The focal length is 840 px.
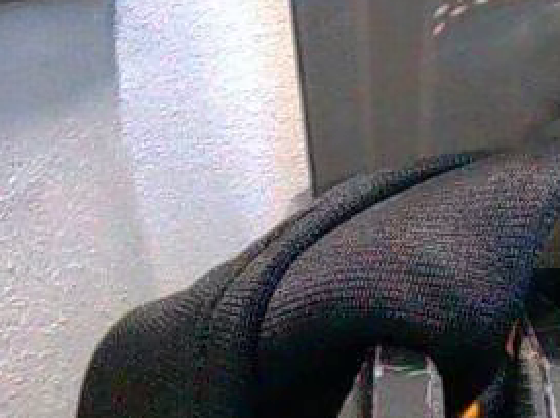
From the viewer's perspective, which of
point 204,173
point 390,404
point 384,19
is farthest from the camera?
point 204,173

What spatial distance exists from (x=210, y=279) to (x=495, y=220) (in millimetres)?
37

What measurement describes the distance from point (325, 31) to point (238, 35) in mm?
172

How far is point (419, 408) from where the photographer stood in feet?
0.266

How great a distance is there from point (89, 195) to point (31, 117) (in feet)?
0.255

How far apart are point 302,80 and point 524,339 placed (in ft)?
1.249

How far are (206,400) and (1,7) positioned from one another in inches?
15.65

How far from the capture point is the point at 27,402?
1.415 feet

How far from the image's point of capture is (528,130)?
461mm

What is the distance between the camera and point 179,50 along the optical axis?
2.041 ft

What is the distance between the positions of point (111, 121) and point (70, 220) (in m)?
0.098

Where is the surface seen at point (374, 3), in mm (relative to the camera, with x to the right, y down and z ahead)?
(52, -112, 449)

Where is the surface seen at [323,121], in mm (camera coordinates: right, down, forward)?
(25, -49, 464)

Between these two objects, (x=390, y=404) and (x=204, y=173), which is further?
(x=204, y=173)

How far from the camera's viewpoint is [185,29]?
0.618 metres

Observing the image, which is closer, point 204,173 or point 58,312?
point 58,312

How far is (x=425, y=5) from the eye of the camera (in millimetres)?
447

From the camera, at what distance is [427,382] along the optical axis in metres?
0.085

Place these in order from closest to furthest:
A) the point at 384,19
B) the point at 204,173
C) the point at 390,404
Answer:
the point at 390,404
the point at 384,19
the point at 204,173

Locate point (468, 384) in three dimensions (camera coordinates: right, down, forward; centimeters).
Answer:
(2.1, 1.9, 8.9)

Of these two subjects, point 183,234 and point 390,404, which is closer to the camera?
point 390,404

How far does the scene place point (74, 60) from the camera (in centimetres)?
53.2

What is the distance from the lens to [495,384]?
89mm
